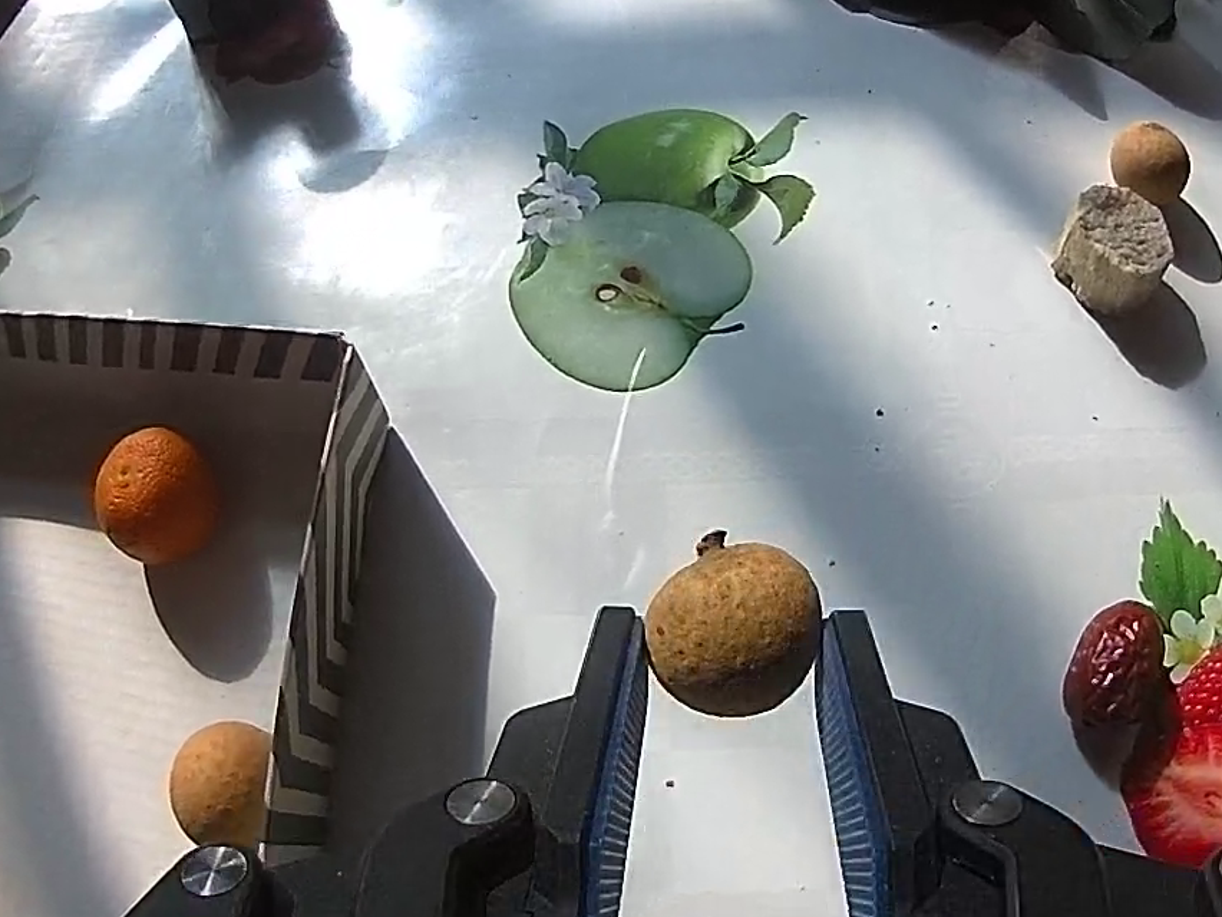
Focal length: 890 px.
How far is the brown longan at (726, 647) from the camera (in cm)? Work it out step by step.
Physical size: about 2.5 cm
Endpoints: (708, 715), (755, 542)
Apparent size = sqrt((755 - 708)^2 + (715 - 542)^2) = 179 px
Distance = focal length * physical size / apparent size = 890 * 2.5 / 179 = 12.4 cm
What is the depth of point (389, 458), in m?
0.199
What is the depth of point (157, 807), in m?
0.156
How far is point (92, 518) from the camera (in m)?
0.182
